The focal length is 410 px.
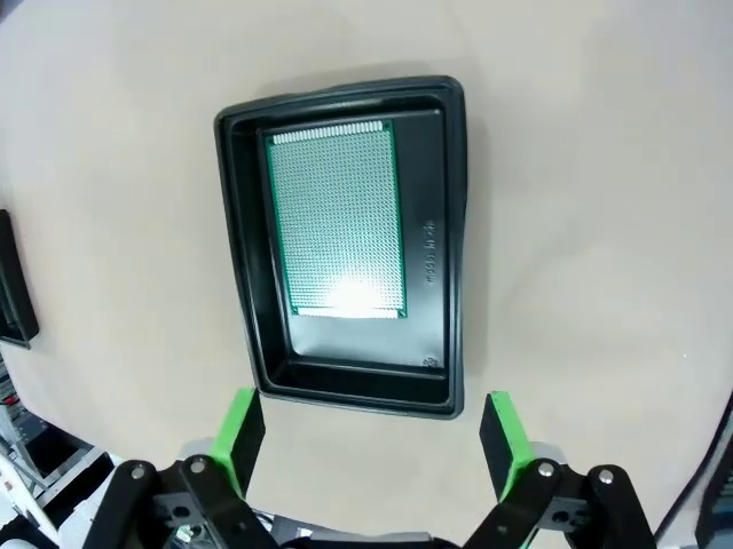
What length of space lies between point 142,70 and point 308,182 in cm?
16.9

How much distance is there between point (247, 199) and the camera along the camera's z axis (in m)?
0.238

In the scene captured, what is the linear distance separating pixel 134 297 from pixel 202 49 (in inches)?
8.57

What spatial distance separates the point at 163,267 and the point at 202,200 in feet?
0.237

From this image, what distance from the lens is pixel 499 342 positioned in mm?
245

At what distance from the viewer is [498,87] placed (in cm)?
19.5

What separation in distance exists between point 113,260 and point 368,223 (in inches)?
9.47

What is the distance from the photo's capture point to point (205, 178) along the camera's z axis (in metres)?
0.264

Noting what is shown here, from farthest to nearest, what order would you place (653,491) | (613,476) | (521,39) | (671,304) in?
(653,491) → (671,304) → (521,39) → (613,476)

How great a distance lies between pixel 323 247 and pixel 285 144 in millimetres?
69

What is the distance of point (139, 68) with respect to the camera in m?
0.248

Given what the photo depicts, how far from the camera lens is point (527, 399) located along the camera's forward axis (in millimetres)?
252

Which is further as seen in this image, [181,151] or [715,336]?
[181,151]

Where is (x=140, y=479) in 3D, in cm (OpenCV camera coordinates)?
(-5.7, 4.8, 8.3)

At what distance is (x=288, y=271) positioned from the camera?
0.878 ft

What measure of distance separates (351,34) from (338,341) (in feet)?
0.645

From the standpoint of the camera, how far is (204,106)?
24.6 cm

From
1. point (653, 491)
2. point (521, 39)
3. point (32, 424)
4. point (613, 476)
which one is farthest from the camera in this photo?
point (32, 424)

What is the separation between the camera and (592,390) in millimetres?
237

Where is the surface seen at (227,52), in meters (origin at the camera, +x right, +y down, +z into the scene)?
(-0.092, -0.154, 0.228)

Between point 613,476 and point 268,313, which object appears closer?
point 613,476

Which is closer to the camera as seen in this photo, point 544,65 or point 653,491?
point 544,65

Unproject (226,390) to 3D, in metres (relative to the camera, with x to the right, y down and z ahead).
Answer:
(-0.119, 0.089, 0.327)
